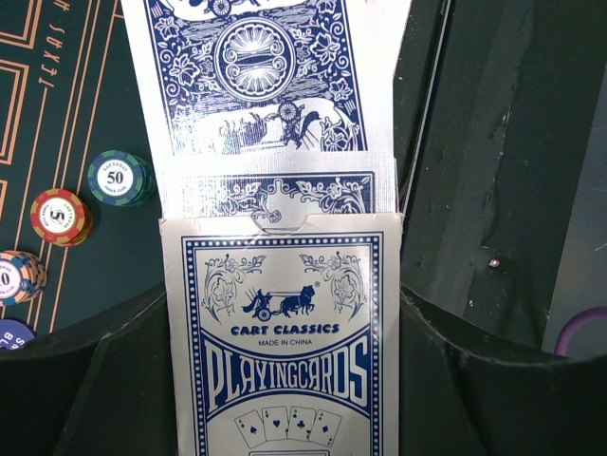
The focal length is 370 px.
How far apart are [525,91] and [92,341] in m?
0.348

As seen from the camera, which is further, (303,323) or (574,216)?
(574,216)

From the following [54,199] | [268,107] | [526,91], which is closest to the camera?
[268,107]

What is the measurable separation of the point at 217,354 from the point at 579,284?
1.096 ft

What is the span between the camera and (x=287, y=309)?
10.1 cm

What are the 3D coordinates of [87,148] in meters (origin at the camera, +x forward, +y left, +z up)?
(0.294, 0.170, 0.066)

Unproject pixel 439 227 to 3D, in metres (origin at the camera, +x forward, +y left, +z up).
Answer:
(0.304, -0.113, 0.004)

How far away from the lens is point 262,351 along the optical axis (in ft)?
0.334

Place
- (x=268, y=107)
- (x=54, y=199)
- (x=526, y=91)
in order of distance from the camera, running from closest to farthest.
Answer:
(x=268, y=107) < (x=54, y=199) < (x=526, y=91)

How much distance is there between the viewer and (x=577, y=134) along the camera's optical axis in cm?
30.3

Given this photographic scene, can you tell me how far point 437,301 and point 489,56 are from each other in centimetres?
20.4

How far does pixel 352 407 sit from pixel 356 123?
6.7 cm

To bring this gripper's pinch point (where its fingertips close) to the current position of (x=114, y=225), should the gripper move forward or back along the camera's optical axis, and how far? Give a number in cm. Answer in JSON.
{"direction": "forward", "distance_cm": 14.7}

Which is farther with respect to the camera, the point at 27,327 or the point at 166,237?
the point at 27,327

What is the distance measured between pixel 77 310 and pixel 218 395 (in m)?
0.262

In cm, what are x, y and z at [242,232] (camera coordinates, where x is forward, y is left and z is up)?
(9.9, 1.6, 0.0)

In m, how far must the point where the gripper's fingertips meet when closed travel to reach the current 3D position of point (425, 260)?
0.189

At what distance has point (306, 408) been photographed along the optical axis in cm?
10.3

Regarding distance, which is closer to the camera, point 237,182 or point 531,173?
point 237,182

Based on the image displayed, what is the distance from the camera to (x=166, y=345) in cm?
7.3

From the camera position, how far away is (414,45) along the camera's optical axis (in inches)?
11.87

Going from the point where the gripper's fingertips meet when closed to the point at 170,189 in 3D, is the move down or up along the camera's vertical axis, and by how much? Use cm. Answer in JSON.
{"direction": "up", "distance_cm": 2.8}

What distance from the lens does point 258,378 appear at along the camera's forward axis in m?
0.102

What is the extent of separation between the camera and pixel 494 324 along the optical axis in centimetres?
30.6

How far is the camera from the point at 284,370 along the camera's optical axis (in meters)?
0.102

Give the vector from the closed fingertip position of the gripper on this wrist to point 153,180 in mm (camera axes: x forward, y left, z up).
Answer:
(138, 110, 57)

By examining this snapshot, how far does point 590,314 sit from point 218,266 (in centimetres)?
26.4
